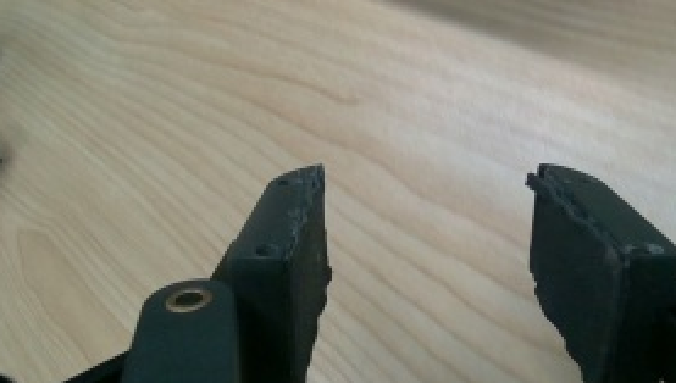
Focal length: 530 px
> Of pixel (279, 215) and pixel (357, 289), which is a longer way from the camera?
pixel (357, 289)
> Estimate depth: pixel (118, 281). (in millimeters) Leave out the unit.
229
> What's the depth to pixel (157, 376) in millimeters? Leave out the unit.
58
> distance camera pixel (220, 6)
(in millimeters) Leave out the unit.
250
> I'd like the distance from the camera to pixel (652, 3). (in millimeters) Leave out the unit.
141
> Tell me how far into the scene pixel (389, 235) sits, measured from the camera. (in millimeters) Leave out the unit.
165
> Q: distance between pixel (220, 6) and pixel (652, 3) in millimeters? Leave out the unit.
183
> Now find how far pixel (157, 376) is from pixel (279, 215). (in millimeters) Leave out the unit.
33
